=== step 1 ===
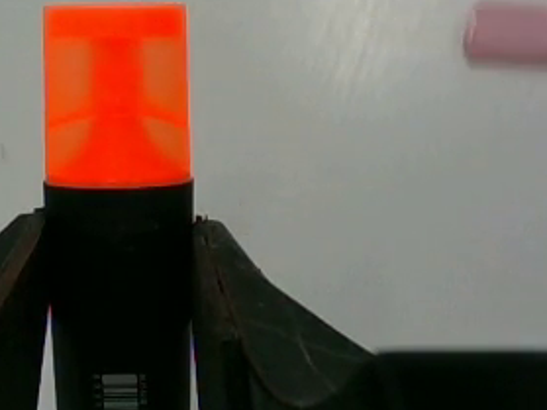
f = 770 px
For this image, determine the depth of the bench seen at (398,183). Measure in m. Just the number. 0.403
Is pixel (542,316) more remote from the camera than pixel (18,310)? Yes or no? Yes.
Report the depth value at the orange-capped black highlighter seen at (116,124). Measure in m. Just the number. 0.127
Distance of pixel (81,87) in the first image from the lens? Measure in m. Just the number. 0.126
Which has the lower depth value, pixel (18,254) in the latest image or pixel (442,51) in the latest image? pixel (18,254) in the latest image
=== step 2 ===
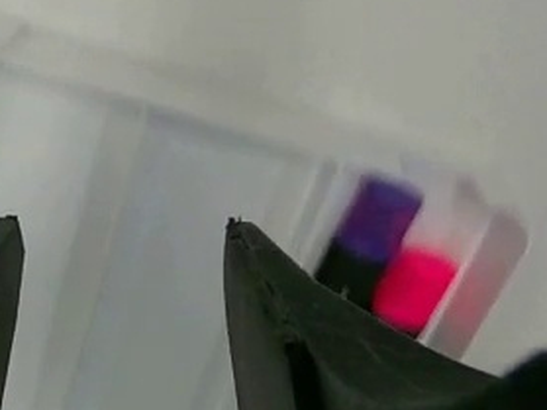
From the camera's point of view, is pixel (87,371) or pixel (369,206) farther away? pixel (87,371)
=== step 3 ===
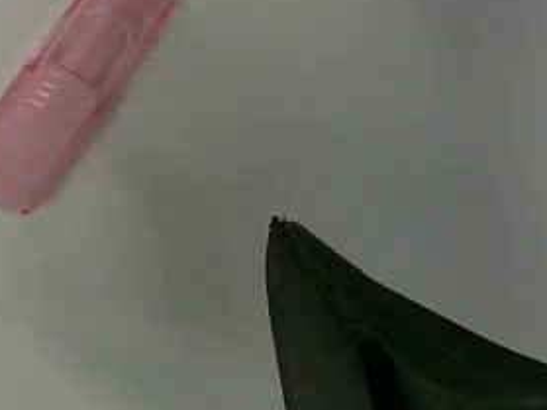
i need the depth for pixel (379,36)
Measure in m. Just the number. 0.208
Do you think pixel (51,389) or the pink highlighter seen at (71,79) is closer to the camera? pink highlighter seen at (71,79)
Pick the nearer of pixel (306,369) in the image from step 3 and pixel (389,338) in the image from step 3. pixel (389,338) in the image from step 3
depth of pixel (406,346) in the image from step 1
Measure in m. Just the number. 0.409
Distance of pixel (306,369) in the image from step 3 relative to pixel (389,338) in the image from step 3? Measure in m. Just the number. 0.031
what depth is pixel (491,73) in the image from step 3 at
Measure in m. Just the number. 0.216
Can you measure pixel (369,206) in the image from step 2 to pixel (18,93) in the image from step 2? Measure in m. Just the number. 0.160
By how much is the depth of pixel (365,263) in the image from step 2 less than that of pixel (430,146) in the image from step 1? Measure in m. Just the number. 0.054
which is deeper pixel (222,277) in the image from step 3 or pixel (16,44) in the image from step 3 pixel (222,277) in the image from step 3
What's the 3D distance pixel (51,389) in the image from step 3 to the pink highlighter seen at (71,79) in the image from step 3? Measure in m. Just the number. 0.122
